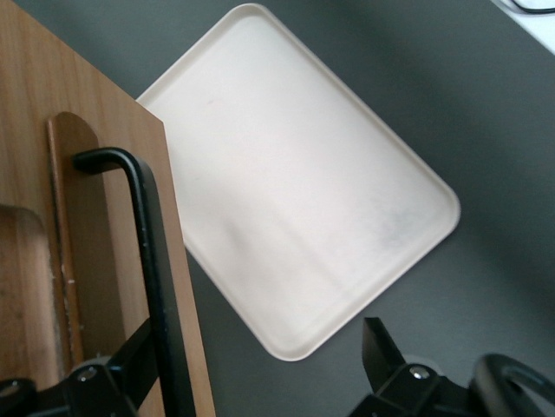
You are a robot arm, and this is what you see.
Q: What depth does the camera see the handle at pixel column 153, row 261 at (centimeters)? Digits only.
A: 13.0
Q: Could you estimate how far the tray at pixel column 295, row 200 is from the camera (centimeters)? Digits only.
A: 39.7
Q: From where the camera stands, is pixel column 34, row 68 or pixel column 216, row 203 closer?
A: pixel column 34, row 68
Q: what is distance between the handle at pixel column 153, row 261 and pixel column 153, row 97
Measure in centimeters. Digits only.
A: 37.3
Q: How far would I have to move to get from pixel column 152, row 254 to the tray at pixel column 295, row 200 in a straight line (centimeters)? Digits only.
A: 27.6
